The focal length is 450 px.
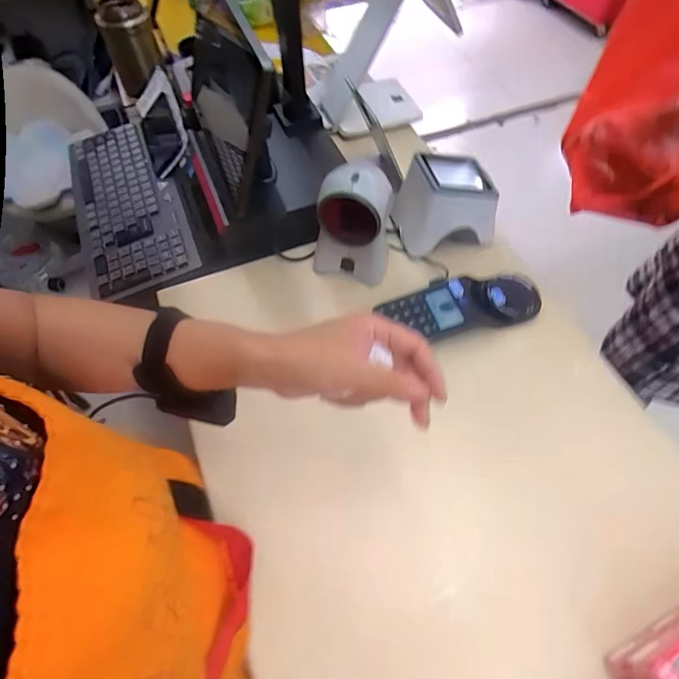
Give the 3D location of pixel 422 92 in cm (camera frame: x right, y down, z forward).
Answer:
(19.6, -58.4, 105.7)

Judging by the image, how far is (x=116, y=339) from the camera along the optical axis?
34.8cm

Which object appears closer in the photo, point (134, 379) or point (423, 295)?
point (134, 379)

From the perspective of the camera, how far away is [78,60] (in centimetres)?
151.5

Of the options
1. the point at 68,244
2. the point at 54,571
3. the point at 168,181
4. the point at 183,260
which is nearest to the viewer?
the point at 54,571

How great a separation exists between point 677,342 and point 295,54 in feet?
2.71

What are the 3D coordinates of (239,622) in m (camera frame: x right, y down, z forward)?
(-0.087, 0.247, 0.390)

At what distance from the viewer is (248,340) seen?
12.77 inches

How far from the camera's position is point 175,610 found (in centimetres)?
28.3

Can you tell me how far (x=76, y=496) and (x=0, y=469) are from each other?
0.131 feet

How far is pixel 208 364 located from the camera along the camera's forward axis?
33.4 centimetres

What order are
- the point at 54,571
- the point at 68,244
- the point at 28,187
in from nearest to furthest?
1. the point at 54,571
2. the point at 28,187
3. the point at 68,244

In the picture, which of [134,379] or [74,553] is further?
[134,379]

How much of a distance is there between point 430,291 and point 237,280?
0.871 feet

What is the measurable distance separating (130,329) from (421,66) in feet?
3.09

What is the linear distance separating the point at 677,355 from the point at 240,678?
2.875 feet

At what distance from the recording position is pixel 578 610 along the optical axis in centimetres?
41.2

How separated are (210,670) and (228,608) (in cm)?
4.6

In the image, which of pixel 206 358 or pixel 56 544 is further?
pixel 206 358

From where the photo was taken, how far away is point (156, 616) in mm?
258

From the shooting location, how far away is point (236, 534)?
0.42 metres

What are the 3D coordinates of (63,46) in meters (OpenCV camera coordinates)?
(-0.915, -0.972, 1.485)

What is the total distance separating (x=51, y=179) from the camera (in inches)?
50.63
